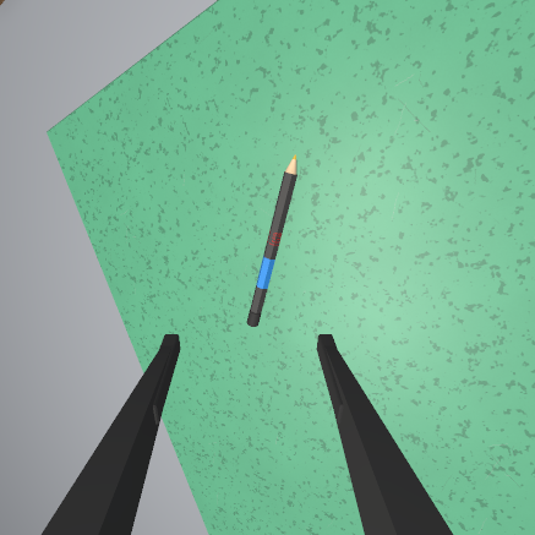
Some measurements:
Relative to my fingertips, how far to the side is the pencil? In cm, please. -> Roughly 1.6 centimetres right.
Horizontally speaking, is point (506, 475) right of the tool tip? Yes or no? -> Yes
What lateral offset do the fingertips have to make up to be aligned with point (492, 422)? In cm, please. -> Looks like 14.7 centimetres right.
Please estimate how far the pencil lies ahead of the gripper tips along its pointing axis. In cm, please. -> Still 8.8 centimetres.
Measured only along the gripper's pointing direction, how far away from the fingertips is point (506, 475)? In cm, please. -> 0.9 centimetres forward.
how much further does the gripper need to advance to be level with point (492, 422)
In cm, please. -> 2.0 centimetres from the fingertips.
